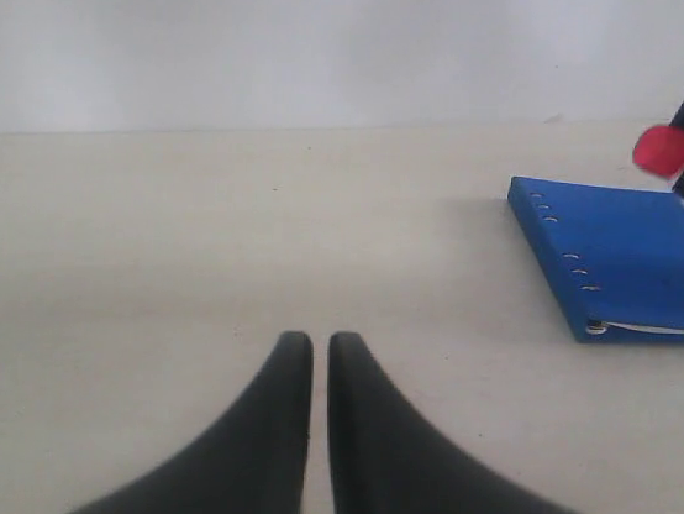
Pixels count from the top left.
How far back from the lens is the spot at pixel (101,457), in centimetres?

I'd say 32.0cm.

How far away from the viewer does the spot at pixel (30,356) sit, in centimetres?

The camera is 37.9cm from the spot at pixel (30,356).

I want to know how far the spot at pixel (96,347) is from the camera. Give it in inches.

15.2in from the camera.

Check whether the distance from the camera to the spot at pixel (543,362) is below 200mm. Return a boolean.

false

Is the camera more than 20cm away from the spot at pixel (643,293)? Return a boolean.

true

